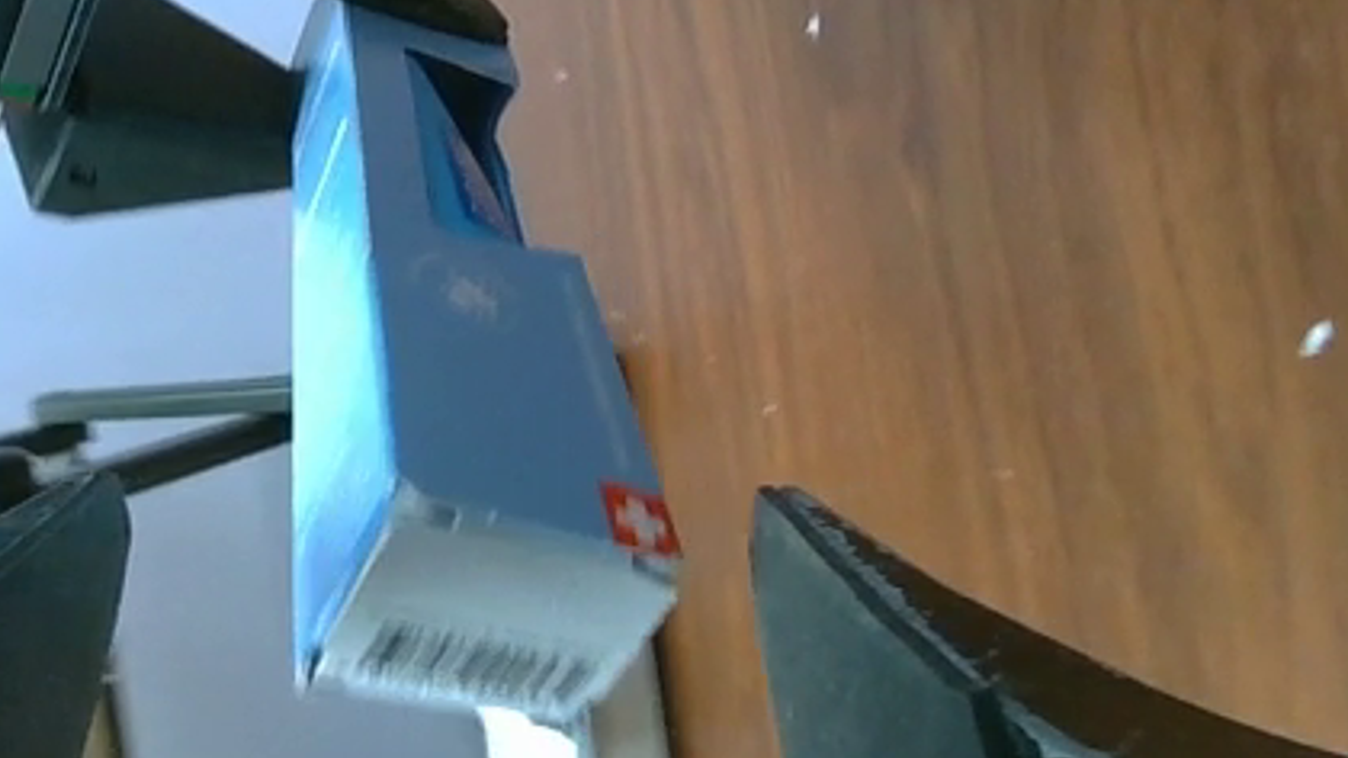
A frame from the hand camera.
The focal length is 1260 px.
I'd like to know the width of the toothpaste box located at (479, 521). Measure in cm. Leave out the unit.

4.5

